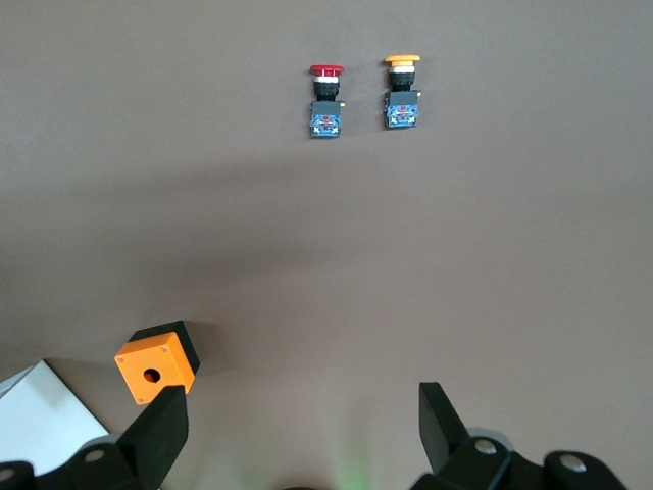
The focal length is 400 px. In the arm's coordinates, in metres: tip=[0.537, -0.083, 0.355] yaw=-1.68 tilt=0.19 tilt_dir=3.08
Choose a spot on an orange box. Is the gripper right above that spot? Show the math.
Orange box: at (156, 363)
Spot straight below the gripper: (314, 209)
Gap right in the picture ≈ -0.204 m
Gap up in the picture ≈ -0.183 m
Picture right, in the arm's axes = (cos(yaw), sin(yaw)) = (cos(-1.68), sin(-1.68)) = (-0.109, -0.994)
Picture up, in the arm's axes = (-sin(yaw), cos(yaw)) = (0.994, -0.109)
Move = gap right · picture right + gap up · picture up = -0.204 · (-0.109, -0.994) + (-0.183) · (0.994, -0.109) = (-0.160, 0.223) m
Target = tip + move = (0.537, -0.083) + (-0.160, 0.223) = (0.377, 0.140) m
Distance to move = √((-0.160)² + 0.223²) = 0.274 m
Lined up (within 0.02 m)? 0.274 ≥ 0.02, so no
